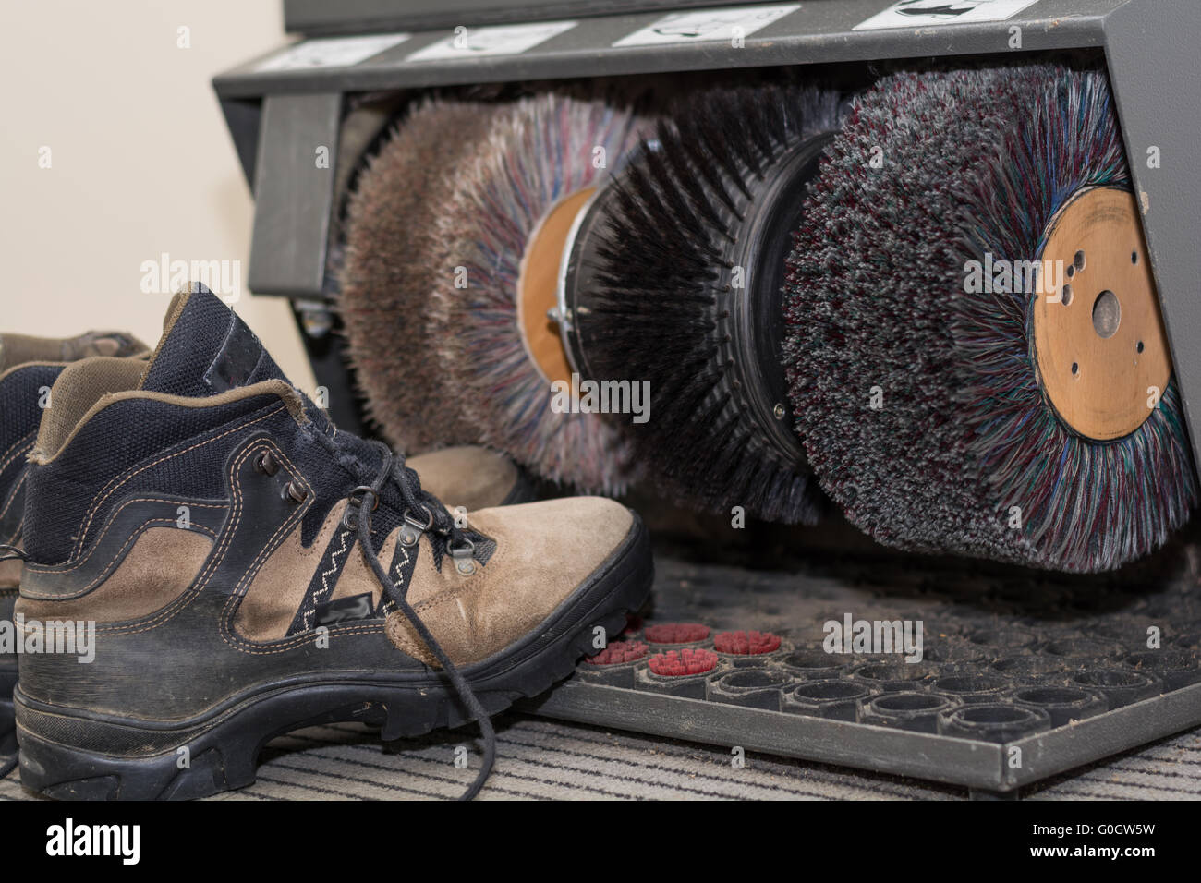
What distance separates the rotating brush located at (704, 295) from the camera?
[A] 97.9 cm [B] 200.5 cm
[A] 97.9 cm
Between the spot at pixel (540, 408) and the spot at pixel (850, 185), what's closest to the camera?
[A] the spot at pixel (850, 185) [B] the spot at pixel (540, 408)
[A] the spot at pixel (850, 185)
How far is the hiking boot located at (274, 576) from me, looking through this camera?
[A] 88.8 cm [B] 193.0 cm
[A] 88.8 cm
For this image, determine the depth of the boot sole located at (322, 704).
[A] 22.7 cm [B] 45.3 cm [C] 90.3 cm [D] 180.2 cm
[C] 90.3 cm
